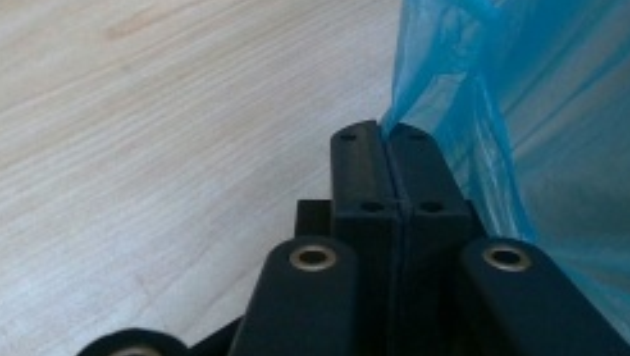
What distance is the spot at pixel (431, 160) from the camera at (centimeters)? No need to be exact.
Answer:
It's 10 centimeters away.
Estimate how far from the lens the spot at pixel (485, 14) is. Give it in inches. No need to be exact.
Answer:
Its depth is about 7 inches.
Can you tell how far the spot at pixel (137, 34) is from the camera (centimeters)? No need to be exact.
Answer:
Somewhere near 20 centimeters.
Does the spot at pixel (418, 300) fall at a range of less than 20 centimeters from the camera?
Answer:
yes
